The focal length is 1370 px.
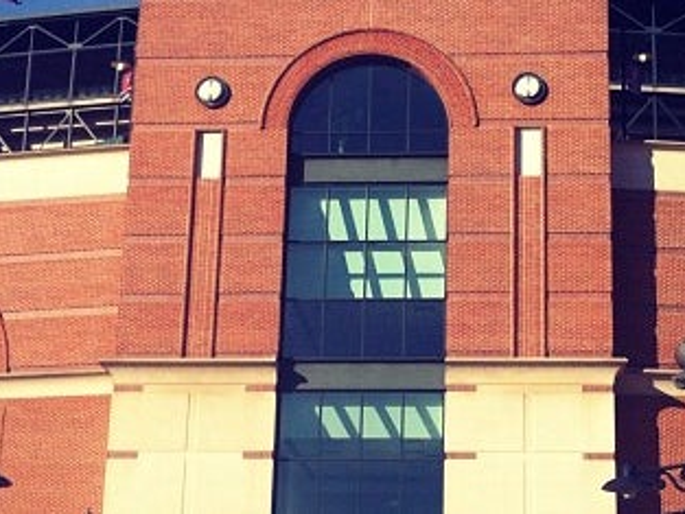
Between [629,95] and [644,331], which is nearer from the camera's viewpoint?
[644,331]

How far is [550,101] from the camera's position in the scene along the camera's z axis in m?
28.1

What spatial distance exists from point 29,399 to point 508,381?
10070 millimetres

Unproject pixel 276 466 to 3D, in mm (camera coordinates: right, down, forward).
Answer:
(-1266, 4055, 26539)

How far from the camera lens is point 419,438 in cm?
2659

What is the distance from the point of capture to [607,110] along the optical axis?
91.7 ft

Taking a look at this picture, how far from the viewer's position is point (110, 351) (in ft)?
93.8

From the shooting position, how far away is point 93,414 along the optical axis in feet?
92.6

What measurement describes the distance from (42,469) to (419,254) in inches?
351

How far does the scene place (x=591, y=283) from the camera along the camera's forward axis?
26.8m

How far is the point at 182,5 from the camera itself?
29.4m

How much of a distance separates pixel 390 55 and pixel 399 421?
767 centimetres

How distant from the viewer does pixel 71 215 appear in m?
30.0

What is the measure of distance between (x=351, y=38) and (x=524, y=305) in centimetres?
678

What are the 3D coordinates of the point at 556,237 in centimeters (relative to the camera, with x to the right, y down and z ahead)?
(424, -39, 2716)

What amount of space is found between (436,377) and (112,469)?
651 cm

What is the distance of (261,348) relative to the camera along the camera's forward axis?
27.0 metres

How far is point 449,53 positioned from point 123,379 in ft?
30.9

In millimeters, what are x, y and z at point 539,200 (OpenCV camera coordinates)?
(3929, -1135, 27400)

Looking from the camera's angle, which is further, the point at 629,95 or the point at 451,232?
the point at 629,95
